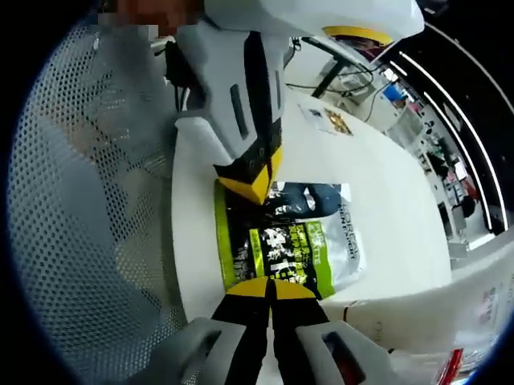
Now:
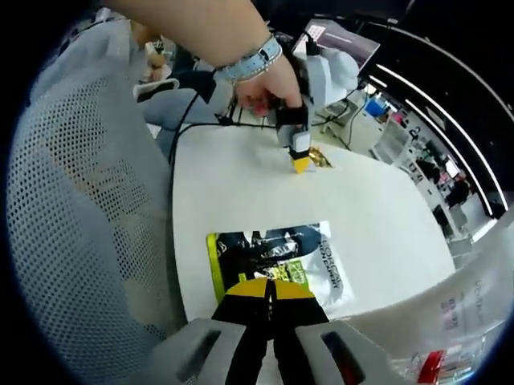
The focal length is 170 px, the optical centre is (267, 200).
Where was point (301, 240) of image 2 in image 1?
[321, 199]
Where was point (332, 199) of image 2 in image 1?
[351, 164]
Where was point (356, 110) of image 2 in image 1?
[374, 91]
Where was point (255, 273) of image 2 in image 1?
[270, 231]
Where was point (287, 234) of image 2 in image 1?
[306, 190]
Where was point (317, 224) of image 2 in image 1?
[338, 185]
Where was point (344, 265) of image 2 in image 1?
[362, 236]
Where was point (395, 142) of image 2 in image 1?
[409, 130]
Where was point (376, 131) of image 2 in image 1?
[391, 115]
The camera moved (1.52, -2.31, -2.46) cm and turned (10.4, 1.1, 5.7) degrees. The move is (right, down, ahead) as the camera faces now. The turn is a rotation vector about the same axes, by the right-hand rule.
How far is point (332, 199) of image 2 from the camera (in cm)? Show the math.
Same point in image 1: (351, 164)
Lens distortion: too large to triangulate
Depth by eye ~ 28.2 cm
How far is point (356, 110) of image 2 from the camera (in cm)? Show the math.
Same point in image 1: (374, 91)
Lens distortion: too large to triangulate
Depth by eye ~ 231.8 cm
